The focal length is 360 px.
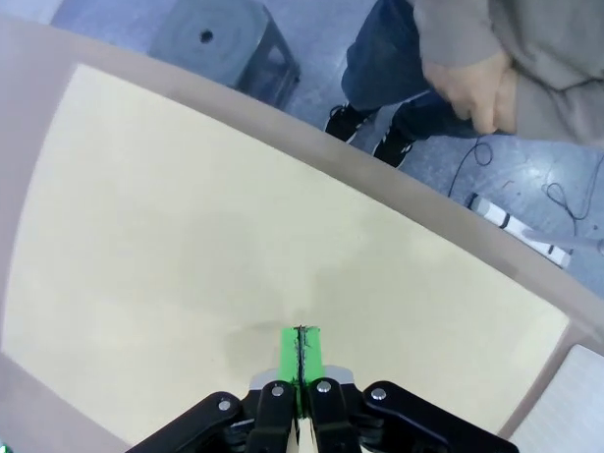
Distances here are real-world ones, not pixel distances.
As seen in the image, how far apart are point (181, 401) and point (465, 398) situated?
0.528 feet

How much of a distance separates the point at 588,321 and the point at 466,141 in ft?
3.029

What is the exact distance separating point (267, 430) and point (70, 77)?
1.216 ft

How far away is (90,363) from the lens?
179mm

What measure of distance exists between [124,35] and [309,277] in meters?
1.483

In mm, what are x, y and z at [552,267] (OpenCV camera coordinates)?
(240, 38, 280)

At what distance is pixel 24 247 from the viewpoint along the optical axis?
17.5 cm

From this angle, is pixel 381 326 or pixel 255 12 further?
pixel 255 12

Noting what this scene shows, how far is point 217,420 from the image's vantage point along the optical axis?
0.085 metres

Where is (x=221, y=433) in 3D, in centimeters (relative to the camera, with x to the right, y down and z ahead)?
(-2.2, 5.7, 8.4)

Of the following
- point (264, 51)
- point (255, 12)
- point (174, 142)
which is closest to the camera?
point (174, 142)

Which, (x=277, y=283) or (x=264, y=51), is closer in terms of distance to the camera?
(x=277, y=283)

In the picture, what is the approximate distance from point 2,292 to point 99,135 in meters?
0.317

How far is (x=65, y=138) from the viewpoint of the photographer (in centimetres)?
16.5

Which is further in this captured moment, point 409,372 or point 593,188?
point 593,188

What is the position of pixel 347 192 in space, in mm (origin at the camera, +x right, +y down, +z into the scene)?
(21, -16, 161)

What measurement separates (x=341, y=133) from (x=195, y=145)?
0.986 metres

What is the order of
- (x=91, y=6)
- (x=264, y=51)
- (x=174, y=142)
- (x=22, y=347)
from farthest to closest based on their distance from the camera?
(x=91, y=6), (x=264, y=51), (x=22, y=347), (x=174, y=142)

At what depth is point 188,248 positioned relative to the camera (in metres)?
0.168

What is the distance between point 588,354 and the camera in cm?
25.9

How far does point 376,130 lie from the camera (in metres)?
1.101

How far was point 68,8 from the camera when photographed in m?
1.179

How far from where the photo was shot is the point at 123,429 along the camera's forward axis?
0.183m
